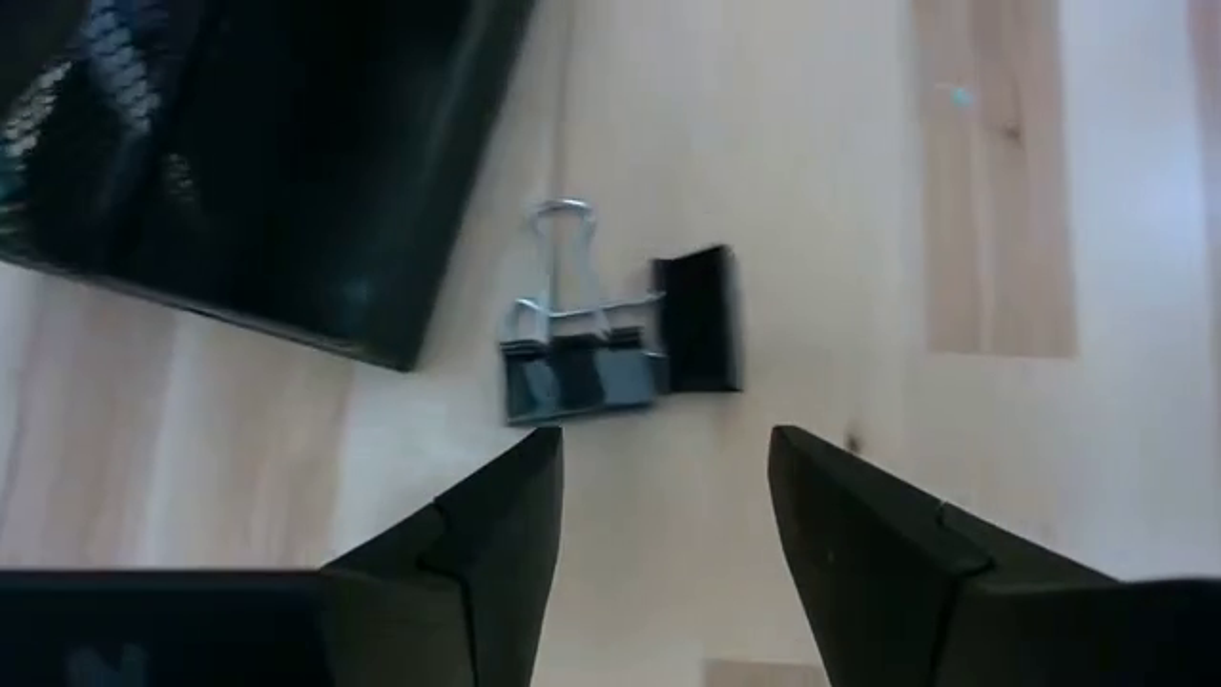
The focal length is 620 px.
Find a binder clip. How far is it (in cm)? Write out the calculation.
Position in the image: (592, 373)
Edges: (506, 315), (736, 299)
Span in the image = √((736 − 506)² + (315 − 299)²) = 231 px
Actual span ≈ 5.5 cm
Depth = focal length × actual span / span in the image = 620 × 5.5 / 231 = 14.8 cm
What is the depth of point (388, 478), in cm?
14.3
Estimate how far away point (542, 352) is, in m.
0.144
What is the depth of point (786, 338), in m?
0.149
